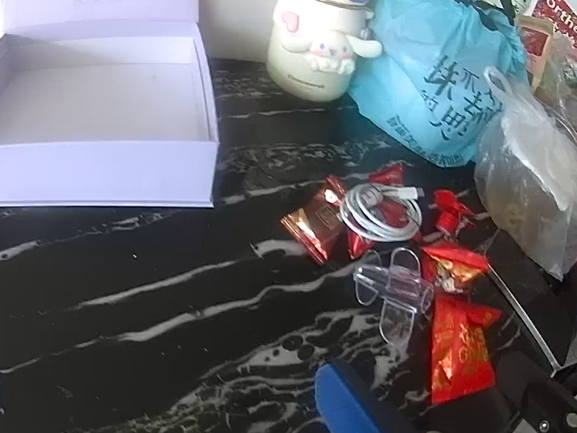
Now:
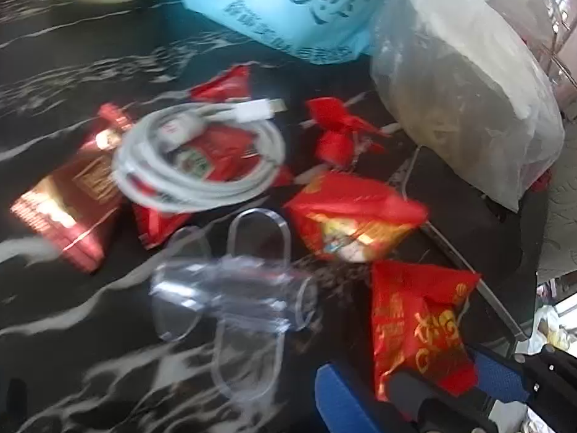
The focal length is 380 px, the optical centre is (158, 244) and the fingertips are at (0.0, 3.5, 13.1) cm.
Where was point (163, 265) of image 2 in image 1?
[360, 266]
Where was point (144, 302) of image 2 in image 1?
[348, 284]
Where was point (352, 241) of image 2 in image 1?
[450, 277]
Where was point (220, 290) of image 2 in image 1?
[388, 283]
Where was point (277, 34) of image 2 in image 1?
[418, 143]
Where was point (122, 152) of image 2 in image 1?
[346, 202]
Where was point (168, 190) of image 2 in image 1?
[368, 226]
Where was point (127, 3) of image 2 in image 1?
[322, 103]
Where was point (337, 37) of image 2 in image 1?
[455, 149]
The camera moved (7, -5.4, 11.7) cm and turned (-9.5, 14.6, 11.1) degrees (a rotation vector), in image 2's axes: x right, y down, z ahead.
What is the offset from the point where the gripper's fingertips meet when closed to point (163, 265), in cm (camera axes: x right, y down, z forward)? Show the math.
Same point in image 1: (360, 266)
Lens distortion: noticeable, but triangulation still works here
Without the rotation = (360, 266) rotated by (9.5, -14.6, -11.1) degrees = (245, 176)
Parallax in y = 176 - 265 = -89 px
Pixels from centre = 176 - 244 = -68 px
Depth = (focal length × move down - pixels from centre × move ahead) / parallax = (380 × (-5.4) - (-68) × 11.7) / (-89) = (-2052 - (-795.6)) / (-89) = -1256.4 / (-89) = 14.1 cm
Right of the camera = (x - centre x) × depth / focal length = (163 - 158) × 14.1 / 380 = 0.2 cm
Down from the camera = (y - centre y) × depth / focal length = (265 - 244) × 14.1 / 380 = 0.8 cm
From the fingertips = (right, down, depth) - fingertips = (0.2, 0.8, 14.1) - (0.0, 3.5, 13.1) = (0.2, -2.7, 1.0) cm
Between the fingers? no
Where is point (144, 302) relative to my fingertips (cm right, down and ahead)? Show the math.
Same point in image 1: (348, 284)
Lens distortion: noticeable, but triangulation still works here
Without the rotation = (348, 284) rotated by (9.5, -14.6, -11.1) degrees = (237, 195)
Parallax in y = 195 - 302 = -107 px
Pixels from centre = 195 - 244 = -49 px
Depth = (focal length × move down - pixels from centre × move ahead) / parallax = (380 × (-5.4) - (-49) × 11.7) / (-107) = (-2052 - (-573.3)) / (-107) = -1478.7 / (-107) = 13.8 cm
Right of the camera = (x - centre x) × depth / focal length = (144 - 158) × 13.8 / 380 = -0.5 cm
Down from the camera = (y - centre y) × depth / focal length = (302 - 244) × 13.8 / 380 = 2.1 cm
From the fingertips = (right, down, depth) - fingertips = (-0.5, 2.1, 13.8) - (0.0, 3.5, 13.1) = (-0.5, -1.4, 0.7) cm
Between the fingers? maybe
